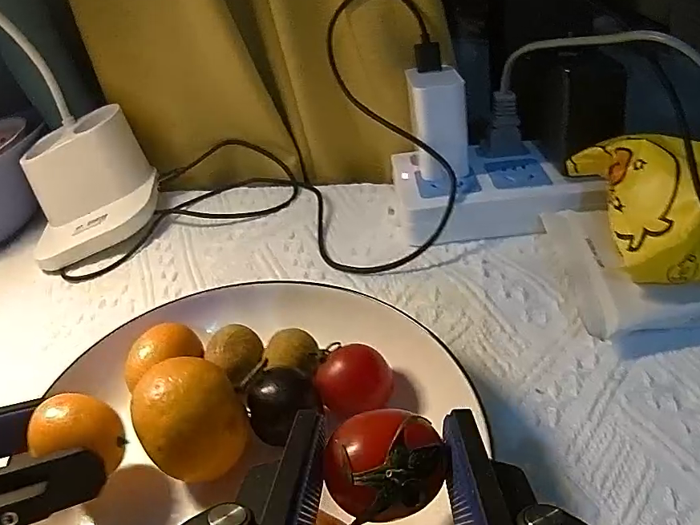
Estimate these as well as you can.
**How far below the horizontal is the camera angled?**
36 degrees

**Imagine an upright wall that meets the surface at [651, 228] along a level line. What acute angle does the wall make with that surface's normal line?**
59 degrees

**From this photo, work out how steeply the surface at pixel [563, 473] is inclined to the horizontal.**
0 degrees

